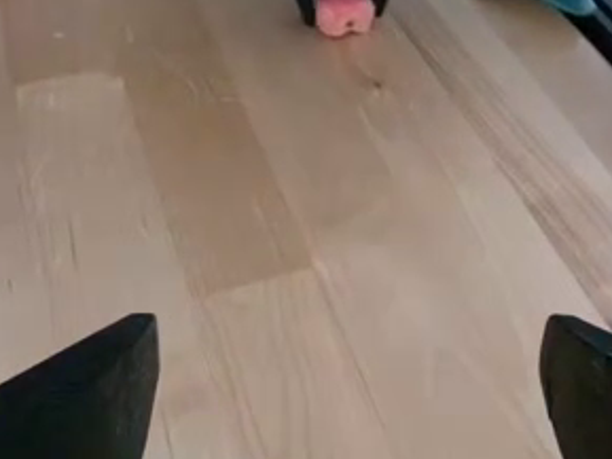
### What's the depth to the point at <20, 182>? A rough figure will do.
Roughly 27 centimeters from the viewpoint.

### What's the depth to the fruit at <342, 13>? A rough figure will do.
Roughly 33 centimeters from the viewpoint.

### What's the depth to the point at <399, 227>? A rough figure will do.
Roughly 27 centimeters from the viewpoint.

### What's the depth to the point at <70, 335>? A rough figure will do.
Roughly 23 centimeters from the viewpoint.

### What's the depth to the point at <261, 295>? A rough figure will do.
Roughly 25 centimeters from the viewpoint.

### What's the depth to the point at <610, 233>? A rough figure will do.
Roughly 28 centimeters from the viewpoint.

